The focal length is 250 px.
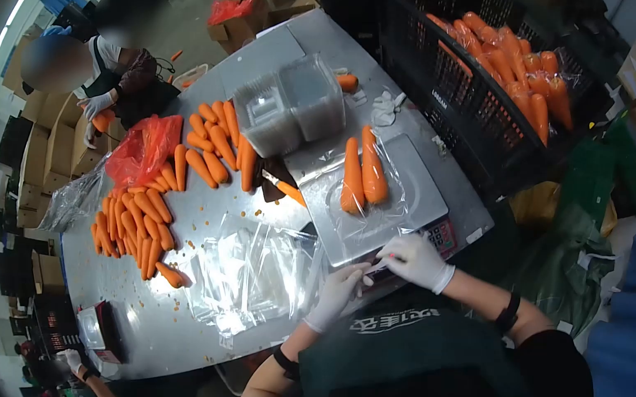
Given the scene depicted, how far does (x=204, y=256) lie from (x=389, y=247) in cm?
59.5

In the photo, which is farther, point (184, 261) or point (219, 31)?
point (219, 31)

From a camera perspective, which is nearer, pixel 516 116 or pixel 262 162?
pixel 516 116

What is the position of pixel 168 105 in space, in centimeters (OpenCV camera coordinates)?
(-68.7, -41.6, 95.3)

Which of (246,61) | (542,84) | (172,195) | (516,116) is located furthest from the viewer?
(172,195)

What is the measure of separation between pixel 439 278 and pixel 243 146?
657 millimetres

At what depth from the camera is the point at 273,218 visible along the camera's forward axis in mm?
736

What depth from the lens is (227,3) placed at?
1540 millimetres

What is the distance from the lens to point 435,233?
55.3 centimetres

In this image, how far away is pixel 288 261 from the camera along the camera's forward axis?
0.687 meters

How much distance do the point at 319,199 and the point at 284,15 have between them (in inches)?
71.59

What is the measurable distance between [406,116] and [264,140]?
1.382 feet

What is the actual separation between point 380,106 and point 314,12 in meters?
0.642

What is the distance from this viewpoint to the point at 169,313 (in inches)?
29.88

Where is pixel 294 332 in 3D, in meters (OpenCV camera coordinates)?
(-0.046, 0.247, 0.419)

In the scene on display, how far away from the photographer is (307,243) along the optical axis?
0.691 m

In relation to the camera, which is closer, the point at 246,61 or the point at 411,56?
the point at 411,56

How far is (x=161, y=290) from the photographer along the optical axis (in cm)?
79.1

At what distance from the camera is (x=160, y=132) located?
831 mm

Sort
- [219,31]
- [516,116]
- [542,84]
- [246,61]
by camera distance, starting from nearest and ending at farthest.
[516,116]
[542,84]
[246,61]
[219,31]

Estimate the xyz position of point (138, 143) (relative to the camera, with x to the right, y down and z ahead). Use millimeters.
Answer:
(-905, -271, 1018)

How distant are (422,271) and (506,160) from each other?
31.6cm

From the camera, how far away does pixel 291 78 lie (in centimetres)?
61.9
